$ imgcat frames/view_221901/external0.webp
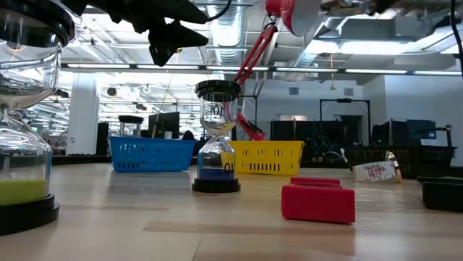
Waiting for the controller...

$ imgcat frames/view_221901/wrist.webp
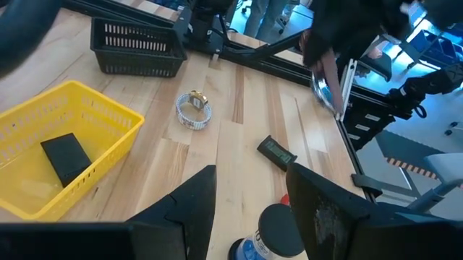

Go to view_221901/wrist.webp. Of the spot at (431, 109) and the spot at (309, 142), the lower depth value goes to the spot at (309, 142).
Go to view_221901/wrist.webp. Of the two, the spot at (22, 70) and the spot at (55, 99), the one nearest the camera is the spot at (55, 99).
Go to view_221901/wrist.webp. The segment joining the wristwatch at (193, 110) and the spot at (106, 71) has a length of 16.3 cm.
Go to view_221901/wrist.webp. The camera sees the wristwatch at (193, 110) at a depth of 42.1 cm.
